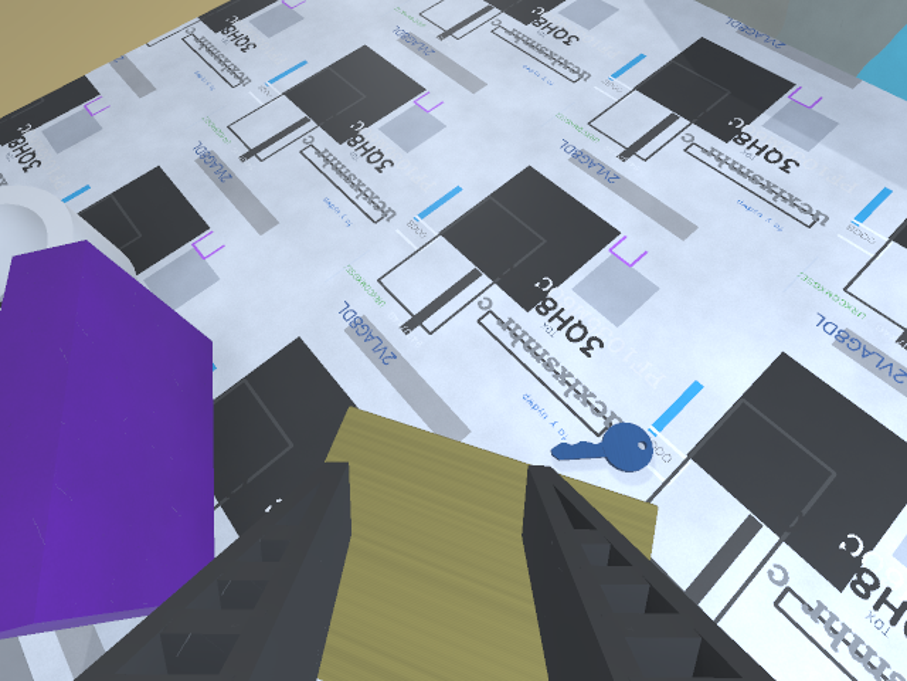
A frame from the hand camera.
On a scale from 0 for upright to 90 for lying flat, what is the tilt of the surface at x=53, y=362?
Approx. 90°
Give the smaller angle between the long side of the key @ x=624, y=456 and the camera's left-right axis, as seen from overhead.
Approx. 12°
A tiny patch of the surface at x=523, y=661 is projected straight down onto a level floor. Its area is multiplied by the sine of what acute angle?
Approx. 90°
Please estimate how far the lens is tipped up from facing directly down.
Approx. 26°
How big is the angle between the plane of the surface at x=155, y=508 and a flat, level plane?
Approx. 90°
